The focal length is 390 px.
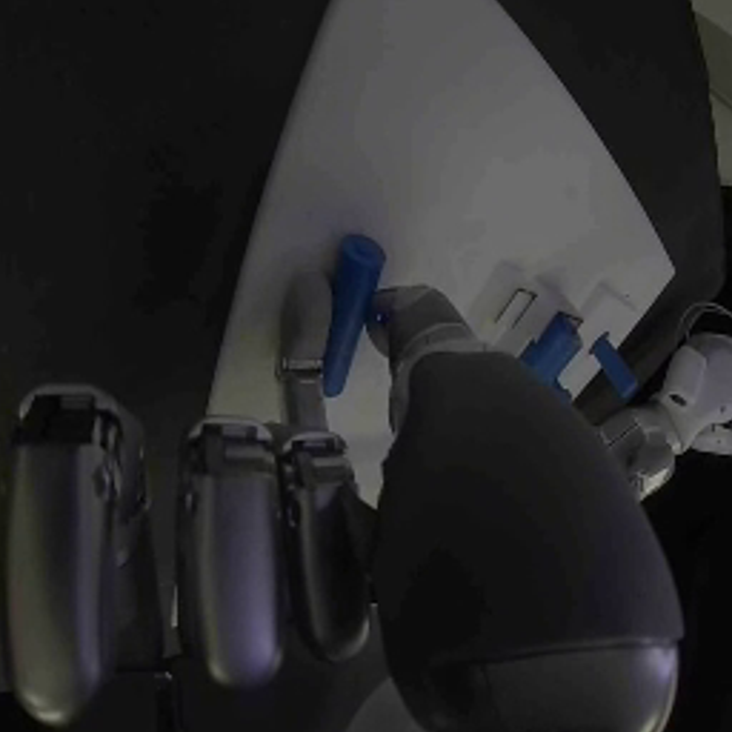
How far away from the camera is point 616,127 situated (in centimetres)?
15.0

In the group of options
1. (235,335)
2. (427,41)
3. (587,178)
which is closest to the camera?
(427,41)

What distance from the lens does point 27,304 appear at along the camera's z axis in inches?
3.31

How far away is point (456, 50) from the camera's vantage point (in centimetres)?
9.8

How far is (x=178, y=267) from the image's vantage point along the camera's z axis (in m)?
0.10

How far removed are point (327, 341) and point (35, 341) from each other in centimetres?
9.7

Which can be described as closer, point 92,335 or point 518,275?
point 92,335

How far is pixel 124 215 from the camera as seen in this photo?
8.6cm

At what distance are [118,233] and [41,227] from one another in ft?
0.07

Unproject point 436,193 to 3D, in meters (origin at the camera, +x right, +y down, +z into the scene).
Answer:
(0.024, -0.049, 0.129)

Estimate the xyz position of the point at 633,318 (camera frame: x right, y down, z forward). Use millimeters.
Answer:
(259, -39, 320)

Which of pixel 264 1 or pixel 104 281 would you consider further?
pixel 104 281

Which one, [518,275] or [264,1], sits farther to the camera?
[518,275]

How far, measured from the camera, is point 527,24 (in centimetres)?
10.1

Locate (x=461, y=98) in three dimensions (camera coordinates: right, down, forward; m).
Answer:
(0.030, -0.068, 0.110)

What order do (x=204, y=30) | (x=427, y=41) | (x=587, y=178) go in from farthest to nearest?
(x=587, y=178)
(x=427, y=41)
(x=204, y=30)

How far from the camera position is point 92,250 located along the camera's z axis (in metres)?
0.09

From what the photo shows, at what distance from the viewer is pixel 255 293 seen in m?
0.12

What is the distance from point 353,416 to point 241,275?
96 mm

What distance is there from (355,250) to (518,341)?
0.393 feet

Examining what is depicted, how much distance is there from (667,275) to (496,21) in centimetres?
33.5

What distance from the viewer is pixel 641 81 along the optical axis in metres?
0.14

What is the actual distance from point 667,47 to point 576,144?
0.07 m
